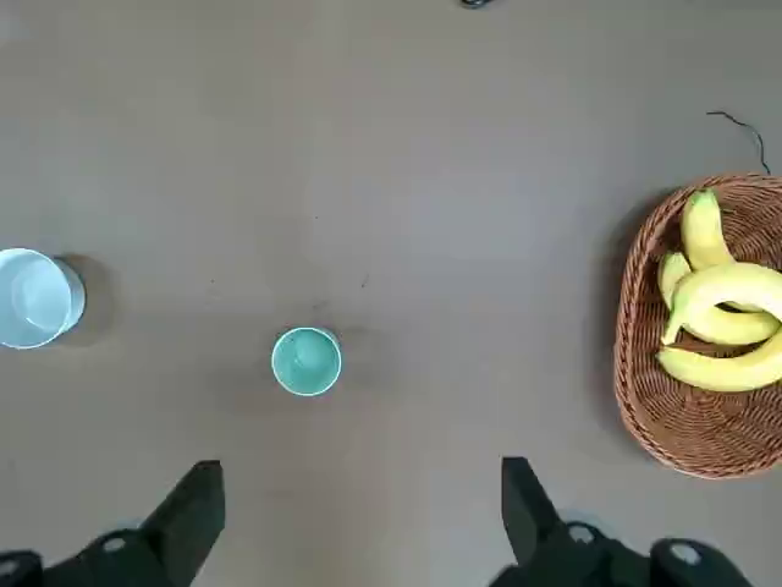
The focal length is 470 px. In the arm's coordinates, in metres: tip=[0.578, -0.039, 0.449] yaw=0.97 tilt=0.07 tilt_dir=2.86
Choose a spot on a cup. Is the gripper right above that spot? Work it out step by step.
Cup: pixel (306, 362)
Where the gripper would land: (395, 321)
Gap right in the picture ≈ -0.110 m
Gap up in the picture ≈ -0.049 m
Picture right, in the arm's axes = (cos(yaw), sin(yaw)) = (cos(0.97), sin(0.97)) = (0.565, 0.825)
Picture up, in the arm's axes = (-sin(yaw), cos(yaw)) = (-0.825, 0.565)
Move = gap right × picture right + gap up × picture up = -0.110 × (0.565, 0.825) + (-0.049) × (-0.825, 0.565) = (-0.022, -0.118) m
Goal = tip + move = (0.578, -0.039) + (-0.022, -0.118) = (0.556, -0.157) m
Length of the move = √((-0.022)² + (-0.118)²) = 0.120 m
Lined up (within 0.02 m)? 0.120 ≥ 0.02, so no
